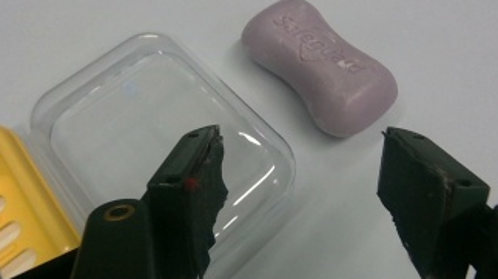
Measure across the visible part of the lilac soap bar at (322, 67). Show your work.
True size ≈ 8.6 cm
Edges: (265, 10), (374, 119)
Size in pixels = √((374 - 265)² + (119 - 10)²) = 154 px
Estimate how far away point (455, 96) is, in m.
0.20
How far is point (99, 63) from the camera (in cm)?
21.1
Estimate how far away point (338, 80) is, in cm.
16.8
